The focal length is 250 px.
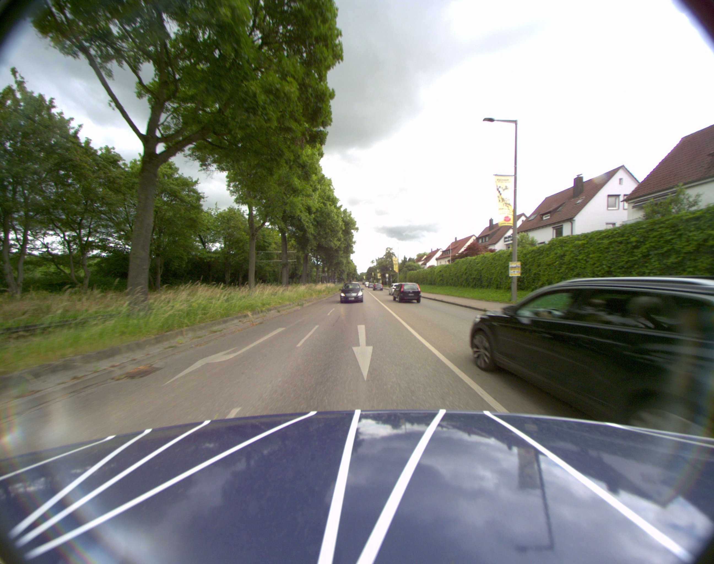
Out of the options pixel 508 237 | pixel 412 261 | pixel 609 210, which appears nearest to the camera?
pixel 609 210

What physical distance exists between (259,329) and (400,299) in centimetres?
1095

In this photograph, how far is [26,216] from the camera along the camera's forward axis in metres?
14.7

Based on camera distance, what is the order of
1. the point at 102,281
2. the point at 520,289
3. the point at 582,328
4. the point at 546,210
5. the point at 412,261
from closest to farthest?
the point at 582,328
the point at 520,289
the point at 102,281
the point at 546,210
the point at 412,261

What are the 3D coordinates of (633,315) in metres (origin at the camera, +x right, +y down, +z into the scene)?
(2.29, 0.25, 2.08)

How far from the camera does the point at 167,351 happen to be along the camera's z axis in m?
6.21

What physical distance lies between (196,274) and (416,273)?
37.5 m

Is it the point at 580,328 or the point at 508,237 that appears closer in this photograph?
the point at 580,328

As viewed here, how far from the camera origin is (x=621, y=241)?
10794 millimetres

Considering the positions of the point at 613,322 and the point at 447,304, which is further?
the point at 447,304

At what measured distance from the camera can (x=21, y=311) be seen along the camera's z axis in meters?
12.3

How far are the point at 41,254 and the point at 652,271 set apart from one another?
3682cm

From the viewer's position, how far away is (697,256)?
8.31 meters

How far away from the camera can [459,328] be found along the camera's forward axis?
357 inches

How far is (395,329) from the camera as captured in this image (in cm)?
869

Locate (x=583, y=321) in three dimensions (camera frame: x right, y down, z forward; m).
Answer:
(2.26, 0.37, 2.52)

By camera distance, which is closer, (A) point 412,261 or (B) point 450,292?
(B) point 450,292

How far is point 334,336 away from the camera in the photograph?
25.8 ft

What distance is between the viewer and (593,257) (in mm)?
11929

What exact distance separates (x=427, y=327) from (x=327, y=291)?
70.1 feet

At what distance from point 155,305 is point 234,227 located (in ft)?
103

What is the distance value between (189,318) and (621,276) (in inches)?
653

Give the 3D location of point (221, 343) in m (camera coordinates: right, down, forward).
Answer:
(-4.06, 1.75, 7.43)
